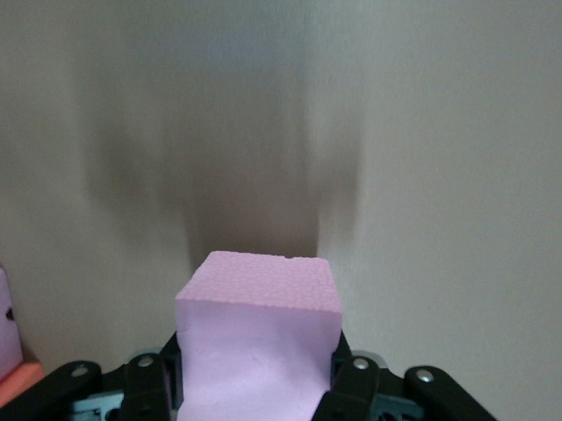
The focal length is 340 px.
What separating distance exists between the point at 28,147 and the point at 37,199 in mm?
28

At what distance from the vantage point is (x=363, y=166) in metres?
0.18

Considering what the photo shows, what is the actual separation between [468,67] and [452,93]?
1.5 cm

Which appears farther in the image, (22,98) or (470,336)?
(470,336)

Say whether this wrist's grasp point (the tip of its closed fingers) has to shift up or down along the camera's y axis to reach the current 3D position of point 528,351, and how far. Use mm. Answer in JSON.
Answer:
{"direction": "down", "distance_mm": 24}

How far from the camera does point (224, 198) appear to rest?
0.18m

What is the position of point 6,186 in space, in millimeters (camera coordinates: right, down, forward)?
(-148, -15, 181)

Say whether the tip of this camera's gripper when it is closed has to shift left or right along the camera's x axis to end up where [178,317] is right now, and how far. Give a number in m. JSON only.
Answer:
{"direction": "left", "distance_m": 0.028}

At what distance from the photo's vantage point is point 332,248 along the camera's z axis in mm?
193

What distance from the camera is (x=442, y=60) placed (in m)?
0.17

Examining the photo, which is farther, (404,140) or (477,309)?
(477,309)

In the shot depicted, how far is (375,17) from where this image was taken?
6.52 inches

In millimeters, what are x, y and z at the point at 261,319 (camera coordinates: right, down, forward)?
(-8, 38, 122)

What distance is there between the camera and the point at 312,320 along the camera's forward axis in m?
0.12

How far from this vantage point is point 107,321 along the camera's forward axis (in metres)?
0.20

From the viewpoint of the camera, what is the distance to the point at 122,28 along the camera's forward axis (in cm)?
16.4

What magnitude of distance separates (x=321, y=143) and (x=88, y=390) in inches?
5.64

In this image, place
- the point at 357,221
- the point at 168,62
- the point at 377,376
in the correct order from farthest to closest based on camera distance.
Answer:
the point at 357,221
the point at 168,62
the point at 377,376

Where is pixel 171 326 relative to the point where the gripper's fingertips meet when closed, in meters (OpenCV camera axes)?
(-0.057, 0.005, 0.038)

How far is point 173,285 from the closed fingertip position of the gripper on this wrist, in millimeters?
66

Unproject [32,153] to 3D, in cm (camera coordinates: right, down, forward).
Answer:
(-13.2, -3.2, 17.7)

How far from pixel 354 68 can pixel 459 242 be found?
113mm

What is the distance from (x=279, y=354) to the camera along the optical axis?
124 millimetres

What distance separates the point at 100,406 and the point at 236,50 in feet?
0.52

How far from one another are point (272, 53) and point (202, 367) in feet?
0.48

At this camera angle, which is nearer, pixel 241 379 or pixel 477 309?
pixel 241 379

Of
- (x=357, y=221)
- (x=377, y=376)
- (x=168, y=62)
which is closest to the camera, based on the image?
(x=377, y=376)
